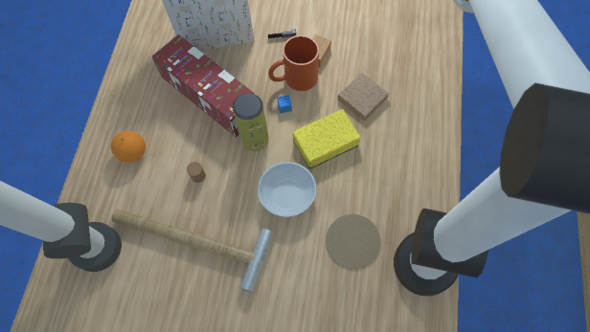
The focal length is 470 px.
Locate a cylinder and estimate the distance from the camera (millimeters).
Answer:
(195, 172), 883 millimeters

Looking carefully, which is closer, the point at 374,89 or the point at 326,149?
the point at 326,149

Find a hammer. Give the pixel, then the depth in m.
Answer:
(206, 244), 0.839 m

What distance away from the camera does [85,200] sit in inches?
35.66

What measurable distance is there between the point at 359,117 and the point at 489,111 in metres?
1.160

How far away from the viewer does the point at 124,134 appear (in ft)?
2.944

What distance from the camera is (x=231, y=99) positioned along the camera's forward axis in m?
0.898

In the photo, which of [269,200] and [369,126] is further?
[369,126]

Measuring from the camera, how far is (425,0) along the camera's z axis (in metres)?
1.079

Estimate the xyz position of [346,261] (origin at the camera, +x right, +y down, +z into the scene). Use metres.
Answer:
(0.093, 0.173, 0.840)

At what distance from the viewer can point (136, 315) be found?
82.0 cm

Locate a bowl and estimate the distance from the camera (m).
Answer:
[286,188], 0.899 m

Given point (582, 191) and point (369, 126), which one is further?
point (369, 126)

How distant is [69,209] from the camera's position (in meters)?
0.744

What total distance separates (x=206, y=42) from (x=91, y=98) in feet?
3.739

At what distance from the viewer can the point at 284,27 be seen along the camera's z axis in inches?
41.57

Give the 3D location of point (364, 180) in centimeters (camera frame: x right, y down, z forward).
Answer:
(13.6, 2.8, 90.5)

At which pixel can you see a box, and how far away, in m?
(200, 80), 0.916 m

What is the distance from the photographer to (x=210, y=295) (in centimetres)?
82.9

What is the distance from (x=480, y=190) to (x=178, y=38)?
2.305 feet

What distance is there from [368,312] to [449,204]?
25.9cm
